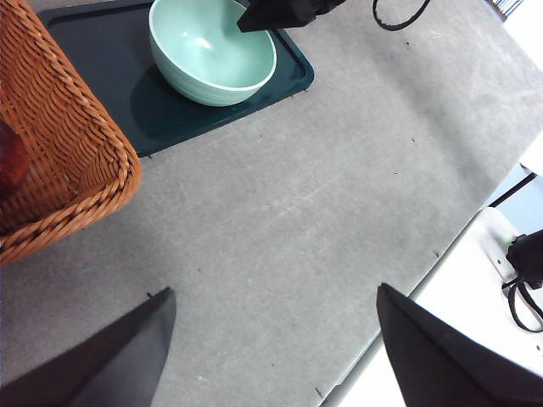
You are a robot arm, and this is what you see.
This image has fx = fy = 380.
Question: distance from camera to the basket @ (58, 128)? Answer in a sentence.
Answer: I'd estimate 28.6 cm.

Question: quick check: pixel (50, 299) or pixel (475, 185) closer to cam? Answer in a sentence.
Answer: Pixel (50, 299) sits closer.

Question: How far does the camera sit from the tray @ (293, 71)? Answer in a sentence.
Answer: The camera is 46.8 cm from the tray @ (293, 71).

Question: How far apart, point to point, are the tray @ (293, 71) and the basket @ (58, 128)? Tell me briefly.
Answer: 27.7 cm or so.

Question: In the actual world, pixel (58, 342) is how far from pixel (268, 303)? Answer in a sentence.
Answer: I'd say 15.8 cm.

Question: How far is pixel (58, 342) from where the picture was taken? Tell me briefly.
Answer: Approximately 25.9 cm.

